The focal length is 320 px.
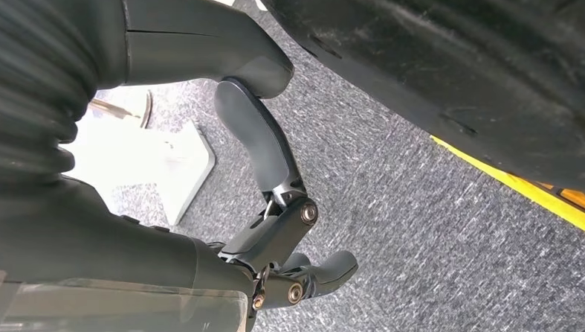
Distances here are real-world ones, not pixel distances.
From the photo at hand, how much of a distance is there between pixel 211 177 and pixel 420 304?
2.793ft

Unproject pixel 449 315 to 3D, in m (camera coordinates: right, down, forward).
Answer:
(0.290, 0.276, 0.579)

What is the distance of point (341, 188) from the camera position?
80.0 cm

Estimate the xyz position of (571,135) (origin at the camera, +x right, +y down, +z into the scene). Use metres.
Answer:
(0.043, -0.005, 0.048)

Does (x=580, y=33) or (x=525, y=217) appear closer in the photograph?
(x=580, y=33)

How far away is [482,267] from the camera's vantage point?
557 mm

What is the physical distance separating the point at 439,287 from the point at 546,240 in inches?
7.67

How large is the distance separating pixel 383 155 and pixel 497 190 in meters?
0.241

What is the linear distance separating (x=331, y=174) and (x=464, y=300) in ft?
1.323

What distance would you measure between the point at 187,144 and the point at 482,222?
1.104 meters

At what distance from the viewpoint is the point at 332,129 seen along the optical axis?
856 mm

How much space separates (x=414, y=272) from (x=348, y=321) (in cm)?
19.8

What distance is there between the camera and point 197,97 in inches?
55.13

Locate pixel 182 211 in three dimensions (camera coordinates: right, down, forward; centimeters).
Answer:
(-44.8, 18.4, 129.9)

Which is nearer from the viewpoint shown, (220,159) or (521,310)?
(521,310)

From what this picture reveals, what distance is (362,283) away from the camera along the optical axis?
710mm

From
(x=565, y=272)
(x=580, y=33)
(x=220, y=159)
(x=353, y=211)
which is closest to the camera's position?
(x=580, y=33)

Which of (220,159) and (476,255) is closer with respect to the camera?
(476,255)

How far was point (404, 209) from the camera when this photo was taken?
0.676 m

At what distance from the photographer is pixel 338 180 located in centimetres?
80.9

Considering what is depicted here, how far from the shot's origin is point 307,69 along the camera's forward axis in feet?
3.172

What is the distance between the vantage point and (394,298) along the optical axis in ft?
2.148

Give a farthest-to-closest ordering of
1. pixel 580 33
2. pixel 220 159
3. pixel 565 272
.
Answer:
1. pixel 220 159
2. pixel 565 272
3. pixel 580 33
